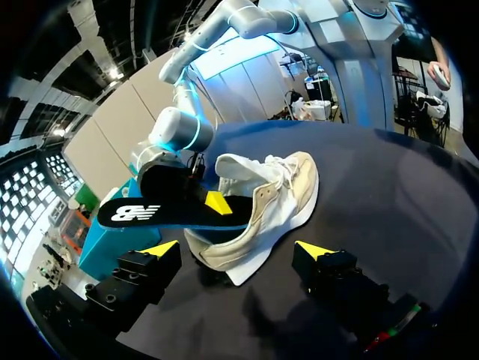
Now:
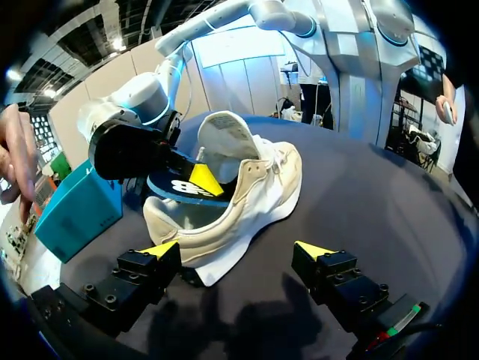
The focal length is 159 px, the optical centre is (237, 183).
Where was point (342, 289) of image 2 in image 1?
on the gripper
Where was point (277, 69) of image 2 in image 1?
[276, 64]
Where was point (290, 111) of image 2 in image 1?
[299, 103]
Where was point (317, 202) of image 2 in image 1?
[328, 202]
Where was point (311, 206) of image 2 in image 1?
[323, 207]
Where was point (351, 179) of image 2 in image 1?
[359, 173]
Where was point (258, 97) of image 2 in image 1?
[265, 95]
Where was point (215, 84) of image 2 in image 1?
[220, 93]
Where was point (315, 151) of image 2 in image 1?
[324, 150]
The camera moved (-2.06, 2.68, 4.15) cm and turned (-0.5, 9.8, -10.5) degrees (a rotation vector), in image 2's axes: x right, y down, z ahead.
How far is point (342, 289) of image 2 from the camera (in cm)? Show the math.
Same point in image 1: it moves with the camera, so can't triangulate
Depth by eye ≈ 4.6 cm
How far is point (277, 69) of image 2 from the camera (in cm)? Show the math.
Same point in image 1: (276, 64)
Lens distortion: too large to triangulate
Depth by eye ≈ 238.6 cm
